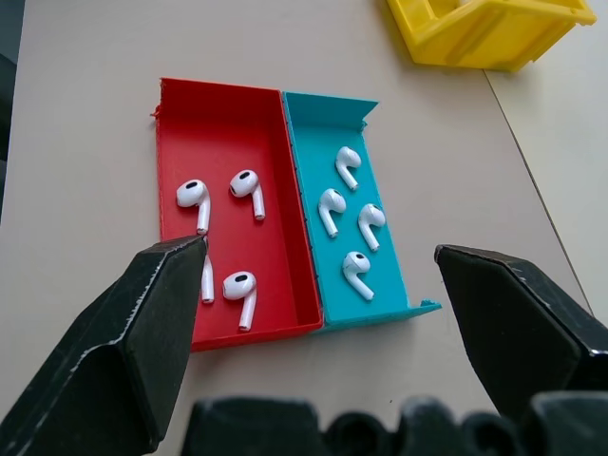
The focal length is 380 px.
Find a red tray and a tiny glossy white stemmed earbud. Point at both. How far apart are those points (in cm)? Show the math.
Red tray: pixel (218, 130), depth ~ 24.2 cm
Tiny glossy white stemmed earbud: pixel (330, 201), depth ~ 23.6 cm
Difference in the image plane ~ 8.4 cm
Depth difference = 24.2 - 23.6 = 0.6 cm
Distance = sqrt(difference in the image plane**2 + depth difference**2) = sqrt(8.4**2 + 0.6**2) = 8.4 cm
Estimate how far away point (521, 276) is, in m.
0.07
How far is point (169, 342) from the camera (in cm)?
7.4
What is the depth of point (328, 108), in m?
0.26
